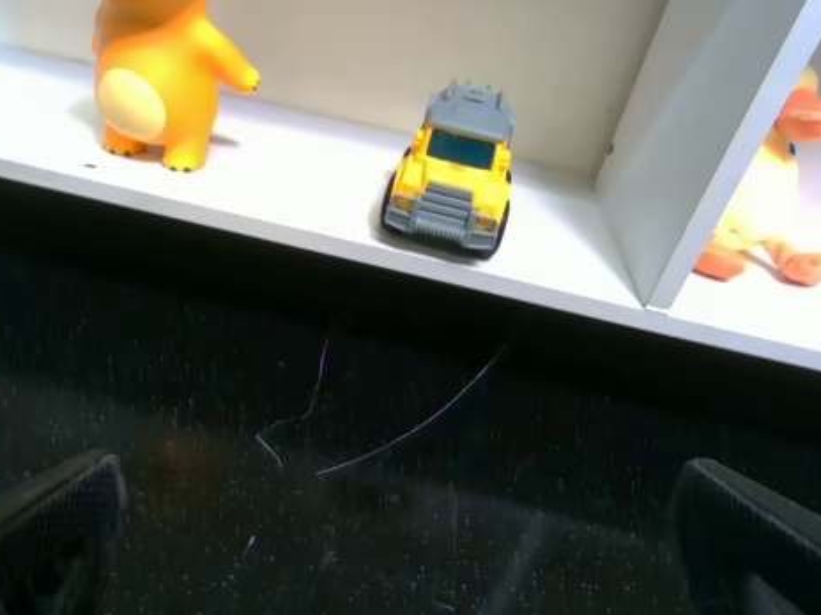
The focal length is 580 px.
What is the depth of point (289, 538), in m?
0.257
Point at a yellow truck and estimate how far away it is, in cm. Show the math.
Position in the image: (443, 209)
Endpoints: (407, 152), (509, 179)
Apparent size = √((509 − 407)² + (179 − 152)²) = 106 px
Real size ≈ 5.2 cm
Depth = focal length × real size / apparent size = 580 × 5.2 / 106 = 28.5 cm
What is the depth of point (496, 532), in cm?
27.7
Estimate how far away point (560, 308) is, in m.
0.299
